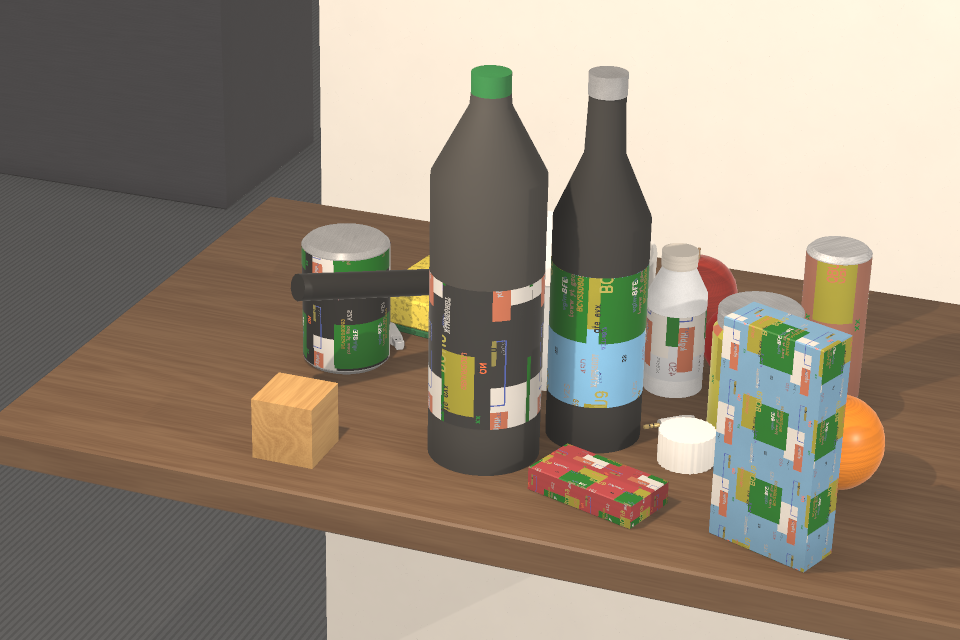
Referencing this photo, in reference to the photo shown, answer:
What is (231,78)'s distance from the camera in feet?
14.587

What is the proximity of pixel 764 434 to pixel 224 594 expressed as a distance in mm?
1757

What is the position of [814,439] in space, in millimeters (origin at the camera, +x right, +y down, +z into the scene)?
(232, 83, 1518)

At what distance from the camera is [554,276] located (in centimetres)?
168.4

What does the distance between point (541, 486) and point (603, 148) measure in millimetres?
259

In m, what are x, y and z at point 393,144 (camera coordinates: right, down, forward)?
(-0.091, -0.185, 2.307)

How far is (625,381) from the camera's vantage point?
5.583ft

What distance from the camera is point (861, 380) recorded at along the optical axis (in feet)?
6.063

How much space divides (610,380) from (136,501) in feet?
6.080

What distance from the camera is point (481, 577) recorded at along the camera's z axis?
8.153 ft

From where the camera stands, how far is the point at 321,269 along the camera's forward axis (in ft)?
5.909

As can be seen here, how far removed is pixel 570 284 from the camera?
5.476 feet

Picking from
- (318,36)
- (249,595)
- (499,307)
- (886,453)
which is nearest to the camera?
(499,307)

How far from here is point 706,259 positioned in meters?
1.911

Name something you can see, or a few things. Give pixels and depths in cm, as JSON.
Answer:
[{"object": "plug", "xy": [396, 337], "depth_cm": 188.8}, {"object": "box", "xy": [779, 434], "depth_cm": 153.7}]

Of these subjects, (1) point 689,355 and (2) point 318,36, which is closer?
(1) point 689,355

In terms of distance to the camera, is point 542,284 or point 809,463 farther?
point 542,284

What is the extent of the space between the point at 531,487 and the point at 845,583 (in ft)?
0.831
